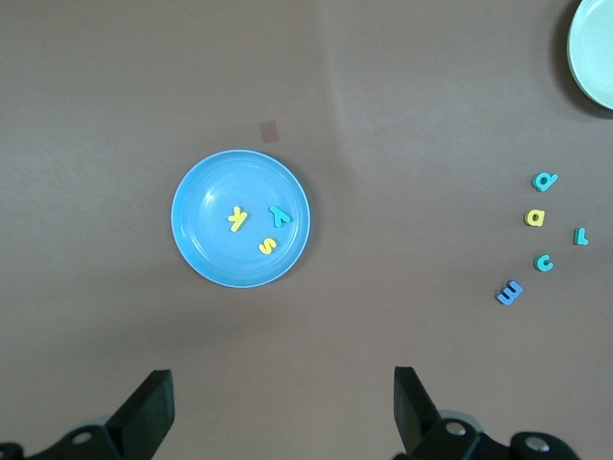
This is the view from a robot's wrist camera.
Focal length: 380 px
- Find the real distance, not the image one, between the point at <439, 194> and the blue plate at <205, 251>. Round it.
- about 36 cm
- Determine whether the blue plate at <205, 251> is located at a distance greater than 90 cm from the camera.
- no
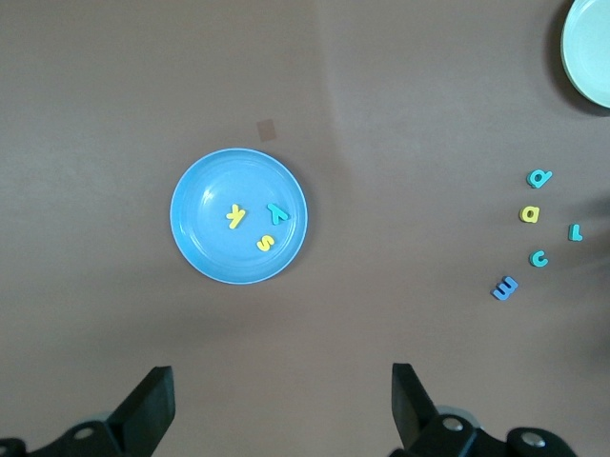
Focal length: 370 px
- Find the real distance, not the image one, between the round bright blue plate at <240, 216> and the point at <537, 425>. Round it.
- about 59 cm
- Determine whether the point at <432, 282> is located at a distance greater than 82 cm from the camera.
- no
